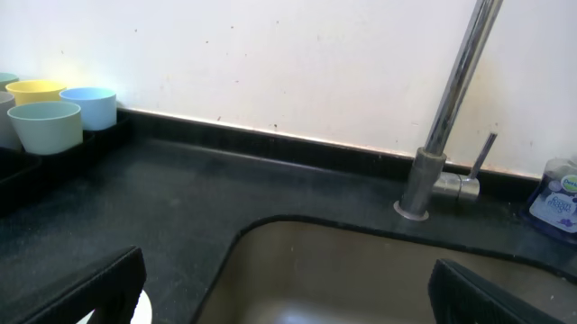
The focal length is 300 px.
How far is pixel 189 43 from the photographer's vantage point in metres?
0.463

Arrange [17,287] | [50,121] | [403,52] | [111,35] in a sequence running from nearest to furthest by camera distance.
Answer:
[17,287], [50,121], [403,52], [111,35]

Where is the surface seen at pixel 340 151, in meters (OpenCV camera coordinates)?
(0.087, -0.022, 0.481)

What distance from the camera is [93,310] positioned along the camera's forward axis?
0.237 ft

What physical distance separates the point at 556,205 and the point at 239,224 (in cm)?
42.2

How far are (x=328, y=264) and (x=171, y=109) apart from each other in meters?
0.367

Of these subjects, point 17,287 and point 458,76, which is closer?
point 17,287

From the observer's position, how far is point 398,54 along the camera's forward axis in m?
0.426

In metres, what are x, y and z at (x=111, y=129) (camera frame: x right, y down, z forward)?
(-0.279, -0.057, 0.467)

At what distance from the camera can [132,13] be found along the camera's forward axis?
45.7 centimetres

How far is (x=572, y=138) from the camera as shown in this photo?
44.1 cm

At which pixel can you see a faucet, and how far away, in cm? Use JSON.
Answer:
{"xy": [451, 107], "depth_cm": 35.2}

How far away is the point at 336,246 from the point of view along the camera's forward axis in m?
0.378

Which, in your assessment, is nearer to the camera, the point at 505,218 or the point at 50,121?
the point at 50,121

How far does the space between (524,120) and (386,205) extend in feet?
0.820

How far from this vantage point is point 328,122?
0.483 metres

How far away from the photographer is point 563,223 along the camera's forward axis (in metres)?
0.392

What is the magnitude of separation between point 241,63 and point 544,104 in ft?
1.496

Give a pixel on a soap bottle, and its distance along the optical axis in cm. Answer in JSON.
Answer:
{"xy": [558, 202], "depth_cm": 39.3}
